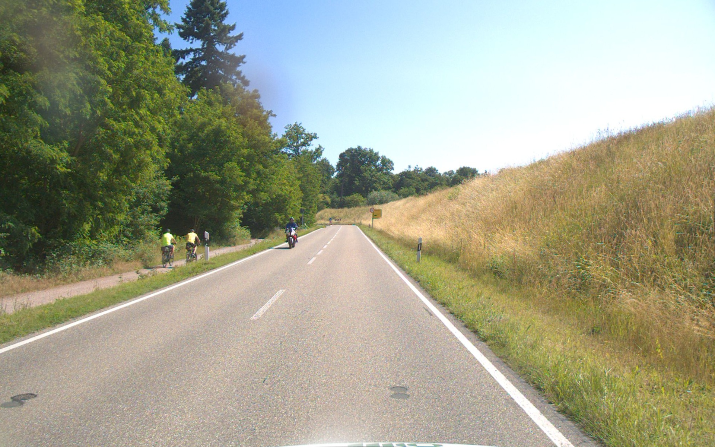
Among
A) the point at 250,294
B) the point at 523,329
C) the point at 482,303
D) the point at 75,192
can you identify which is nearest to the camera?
the point at 523,329

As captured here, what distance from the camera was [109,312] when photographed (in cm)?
987

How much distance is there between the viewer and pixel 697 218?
10.4m

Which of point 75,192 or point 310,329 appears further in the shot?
point 75,192

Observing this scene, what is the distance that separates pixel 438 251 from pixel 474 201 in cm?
817

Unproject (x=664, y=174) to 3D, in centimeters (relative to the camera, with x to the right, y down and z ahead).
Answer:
(666, -96, 1329)

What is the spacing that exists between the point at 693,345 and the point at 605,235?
6939mm

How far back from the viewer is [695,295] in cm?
669

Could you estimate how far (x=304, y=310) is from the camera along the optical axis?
10.2m

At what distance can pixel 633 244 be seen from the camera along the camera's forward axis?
428 inches

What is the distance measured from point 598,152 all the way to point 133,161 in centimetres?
1712

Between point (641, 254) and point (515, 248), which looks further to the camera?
point (515, 248)

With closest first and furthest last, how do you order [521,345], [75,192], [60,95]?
[521,345], [60,95], [75,192]

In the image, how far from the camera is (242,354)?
6.82 meters

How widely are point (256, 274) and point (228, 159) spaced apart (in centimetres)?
3210

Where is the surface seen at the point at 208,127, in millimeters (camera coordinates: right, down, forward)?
(-11635, -6634, 45147)

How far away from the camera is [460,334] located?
8.24 meters

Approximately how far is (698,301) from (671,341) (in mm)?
1265

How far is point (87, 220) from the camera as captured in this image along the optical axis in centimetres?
2268

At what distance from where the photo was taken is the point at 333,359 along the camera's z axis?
6720 millimetres

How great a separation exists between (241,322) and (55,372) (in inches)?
124

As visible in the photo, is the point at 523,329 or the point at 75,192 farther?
the point at 75,192

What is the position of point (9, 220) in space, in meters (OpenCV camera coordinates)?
(-10.92, 0.02, 18.56)
